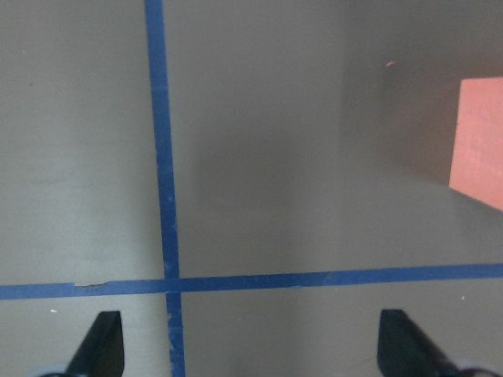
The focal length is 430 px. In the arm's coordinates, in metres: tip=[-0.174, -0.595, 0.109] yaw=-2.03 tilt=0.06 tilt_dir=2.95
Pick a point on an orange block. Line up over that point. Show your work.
Orange block: pixel (477, 158)
Spot straight below the gripper: (238, 232)
Error right in the picture ≈ 0.129 m
Error up in the picture ≈ 0.047 m
Picture right, in the arm's axes = (cos(yaw), sin(yaw)) = (cos(-2.03), sin(-2.03)) = (-0.443, -0.896)
Picture up, in the arm's axes = (-sin(yaw), cos(yaw)) = (0.896, -0.443)
Move = error right × picture right + error up × picture up = 0.129 × (-0.443, -0.896) + 0.047 × (0.896, -0.443) = (-0.015, -0.136) m
Goal = tip + move = (-0.174, -0.595) + (-0.015, -0.136) = (-0.189, -0.731) m
Distance to move = √((-0.015)² + (-0.136)²) = 0.137 m
Lined up already (within 0.02 m)? 0.137 ≥ 0.02, so no
